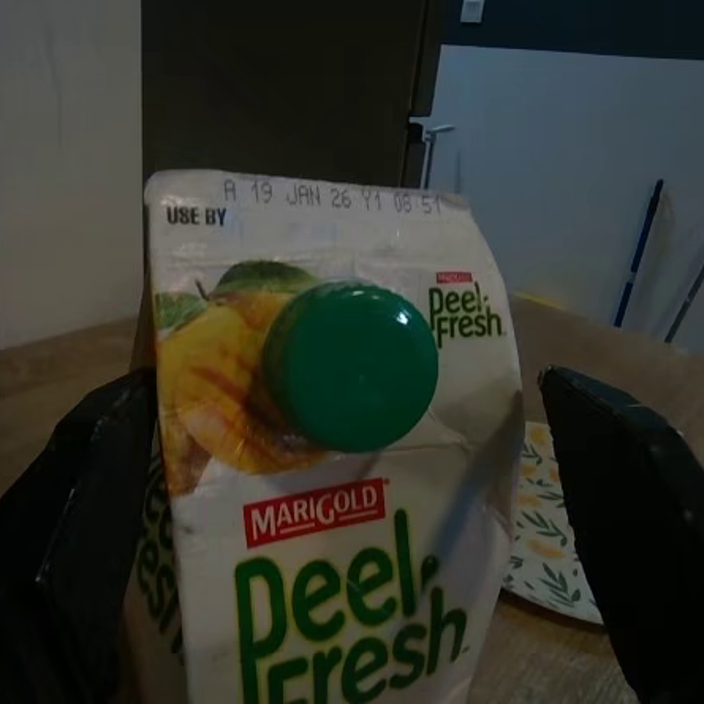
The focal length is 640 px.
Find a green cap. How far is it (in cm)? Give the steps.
Position in the image: (348, 355)
Opposite edges: (263, 367), (437, 367)
Span in the image = 437 - 263 = 174 px
Actual span ≈ 2.7 cm
Distance = focal length · actual span / span in the image = 640 · 2.7 / 174 = 9.9 cm
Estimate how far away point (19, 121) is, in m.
0.48
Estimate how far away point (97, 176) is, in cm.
53.9
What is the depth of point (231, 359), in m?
0.10
